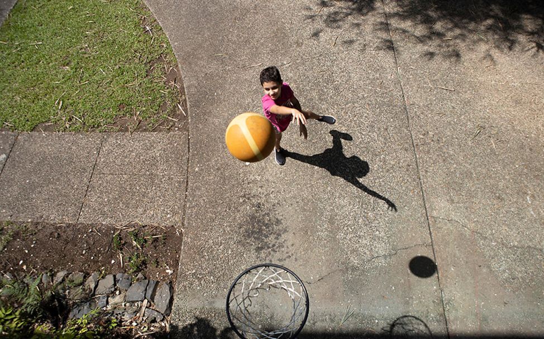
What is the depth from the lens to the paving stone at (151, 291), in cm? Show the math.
Edges: (155, 280), (148, 300)
Real size parallel to the image plane ≈ 24.1 cm
Size in the image = √((155 - 148)² + (300 - 280)²) = 21 px
Focal length ≈ 350 px
Depth = focal length · real size / size in the image = 350 · 24.1 / 21 = 401.7 cm
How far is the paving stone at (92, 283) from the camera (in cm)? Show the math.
Edges: (97, 273), (89, 294)
Real size parallel to the image plane ≈ 27.1 cm
Size in the image = √((97 - 89)² + (294 - 273)²) = 22 px
Depth = focal length · real size / size in the image = 350 · 27.1 / 22 = 431.1 cm
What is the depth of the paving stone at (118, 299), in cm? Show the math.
Edges: (108, 303), (125, 296)
Real size parallel to the image plane ≈ 20.3 cm
Size in the image = √((125 - 108)² + (303 - 296)²) = 18 px
Depth = focal length · real size / size in the image = 350 · 20.3 / 18 = 394.7 cm
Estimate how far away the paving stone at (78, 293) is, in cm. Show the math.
Edges: (68, 293), (89, 293)
Real size parallel to the image plane ≈ 24.2 cm
Size in the image = 89 - 68 = 21 px
Depth = focal length · real size / size in the image = 350 · 24.2 / 21 = 403.3 cm
